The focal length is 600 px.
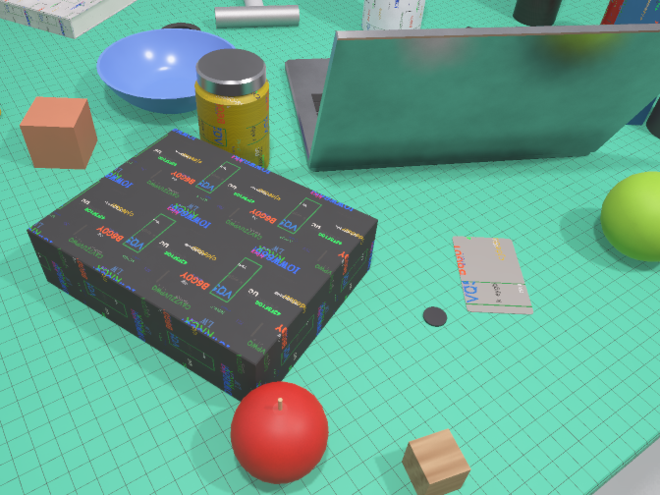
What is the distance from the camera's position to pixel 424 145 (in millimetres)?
570

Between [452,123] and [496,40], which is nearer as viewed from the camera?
[496,40]

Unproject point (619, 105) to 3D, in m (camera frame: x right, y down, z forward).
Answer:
(0.262, -0.129, 0.547)

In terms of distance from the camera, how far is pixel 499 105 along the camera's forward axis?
0.518 m

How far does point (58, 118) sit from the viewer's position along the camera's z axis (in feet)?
1.780

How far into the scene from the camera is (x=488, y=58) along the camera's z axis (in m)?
0.452

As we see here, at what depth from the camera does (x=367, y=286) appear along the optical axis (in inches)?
19.28

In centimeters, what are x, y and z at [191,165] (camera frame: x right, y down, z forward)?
(-11.5, -6.8, 49.2)

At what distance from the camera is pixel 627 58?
0.477 m

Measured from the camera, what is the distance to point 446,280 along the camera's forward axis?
0.500m

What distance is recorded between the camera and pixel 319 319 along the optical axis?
438 mm

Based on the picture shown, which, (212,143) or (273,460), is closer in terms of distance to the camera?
(273,460)

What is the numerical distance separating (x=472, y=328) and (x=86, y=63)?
0.548 metres

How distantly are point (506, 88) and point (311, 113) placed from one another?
0.221 m

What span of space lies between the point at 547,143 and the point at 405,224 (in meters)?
0.179

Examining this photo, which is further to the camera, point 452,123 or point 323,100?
point 452,123

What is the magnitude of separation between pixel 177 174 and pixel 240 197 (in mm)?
59
